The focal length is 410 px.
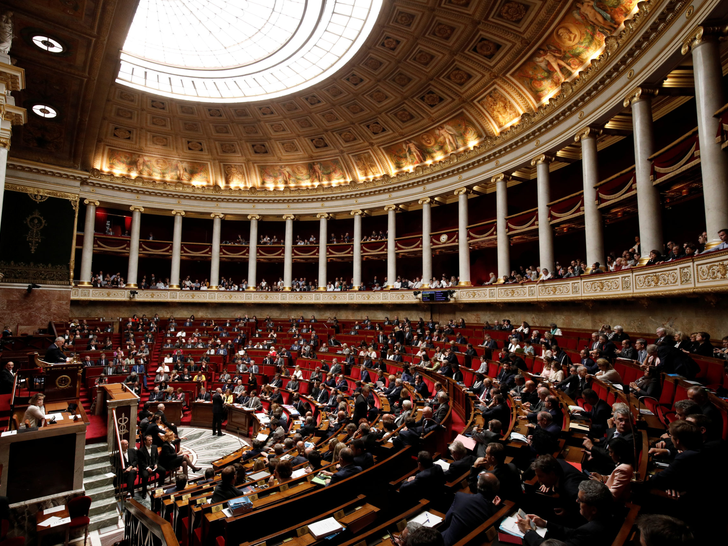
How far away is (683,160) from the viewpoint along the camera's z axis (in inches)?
427

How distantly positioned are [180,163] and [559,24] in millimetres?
24266

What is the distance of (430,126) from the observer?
912 inches

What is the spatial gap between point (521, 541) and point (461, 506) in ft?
1.75

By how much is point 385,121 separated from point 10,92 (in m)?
17.2

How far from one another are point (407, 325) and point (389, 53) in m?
13.1

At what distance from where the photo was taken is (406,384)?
36.4 ft

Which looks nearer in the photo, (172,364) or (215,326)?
(172,364)

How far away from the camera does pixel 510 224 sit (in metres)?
19.8

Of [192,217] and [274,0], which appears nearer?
[274,0]

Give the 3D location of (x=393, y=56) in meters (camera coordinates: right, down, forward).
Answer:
(1.44, -10.50, 19.77)

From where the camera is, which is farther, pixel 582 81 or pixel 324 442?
pixel 582 81

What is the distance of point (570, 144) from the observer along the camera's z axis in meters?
16.9

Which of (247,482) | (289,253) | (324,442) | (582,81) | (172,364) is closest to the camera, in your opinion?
(247,482)

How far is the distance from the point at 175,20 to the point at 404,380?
72.2 feet

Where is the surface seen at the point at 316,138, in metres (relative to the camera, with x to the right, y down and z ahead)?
(-3.09, -8.80, 26.63)

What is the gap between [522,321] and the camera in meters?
17.1

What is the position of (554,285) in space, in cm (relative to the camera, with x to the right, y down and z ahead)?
(713, 47, 1529)

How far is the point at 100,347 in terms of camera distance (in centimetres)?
1824

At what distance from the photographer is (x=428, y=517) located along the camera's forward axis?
12.9ft

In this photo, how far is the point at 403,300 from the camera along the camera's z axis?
940 inches

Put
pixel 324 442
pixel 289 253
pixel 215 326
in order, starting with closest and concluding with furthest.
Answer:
pixel 324 442
pixel 215 326
pixel 289 253

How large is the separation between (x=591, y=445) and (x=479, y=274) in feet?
69.4
